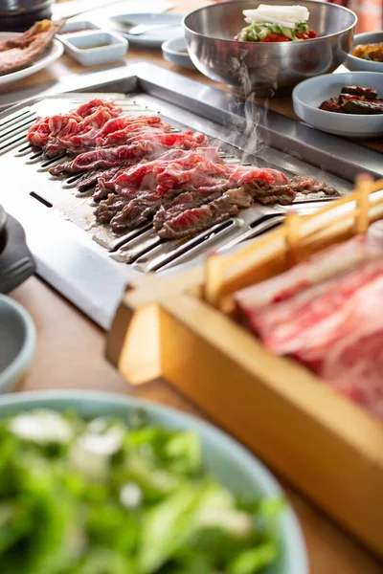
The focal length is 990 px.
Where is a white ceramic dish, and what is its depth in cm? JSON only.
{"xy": [153, 33], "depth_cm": 126.6}
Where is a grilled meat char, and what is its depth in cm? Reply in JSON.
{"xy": [157, 171], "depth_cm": 89.6}
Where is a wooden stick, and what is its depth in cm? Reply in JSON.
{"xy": [214, 278], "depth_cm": 63.0}
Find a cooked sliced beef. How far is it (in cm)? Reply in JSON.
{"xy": [202, 215], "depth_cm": 86.1}
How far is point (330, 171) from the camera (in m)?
0.927
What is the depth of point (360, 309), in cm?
62.1
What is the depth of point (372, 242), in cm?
65.8
